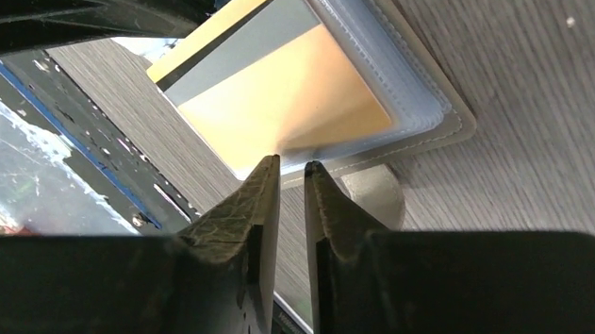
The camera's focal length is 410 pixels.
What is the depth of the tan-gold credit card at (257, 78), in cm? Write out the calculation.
Real size ≈ 5.3 cm
Endpoints: (212, 17), (309, 148)
Size in the image = sqrt((309 - 212)^2 + (148 - 17)^2) = 163 px
Distance = focal length * real size / size in the image = 410 * 5.3 / 163 = 13.3 cm
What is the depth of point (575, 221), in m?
0.131
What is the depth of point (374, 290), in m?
0.040
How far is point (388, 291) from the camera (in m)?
0.036
